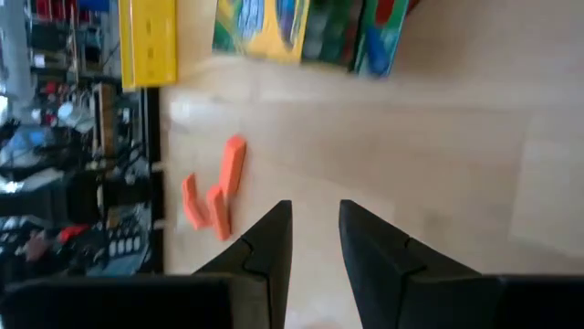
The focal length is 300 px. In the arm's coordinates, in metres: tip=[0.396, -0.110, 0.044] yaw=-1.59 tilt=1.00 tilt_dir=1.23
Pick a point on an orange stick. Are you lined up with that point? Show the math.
Orange stick: at (215, 202)
Spot straight below the gripper: (410, 196)
Offset right in the picture ≈ -0.197 m
Offset up in the picture ≈ -0.038 m
Picture right, in the arm's axes = (cos(yaw), sin(yaw)) = (cos(-1.59), sin(-1.59)) = (-0.019, -1.000)
Picture up, in the arm's axes = (-sin(yaw), cos(yaw)) = (1.000, -0.019)
Move = offset right × picture right + offset up × picture up = -0.197 × (-0.019, -1.000) + (-0.038) × (1.000, -0.019) = (-0.034, 0.198) m
Target = tip + move = (0.396, -0.110) + (-0.034, 0.198) = (0.362, 0.088) m
Length of the move = √((-0.034)² + 0.198²) = 0.201 m
Lined up (within 0.02 m)? 0.201 ≥ 0.02, so no
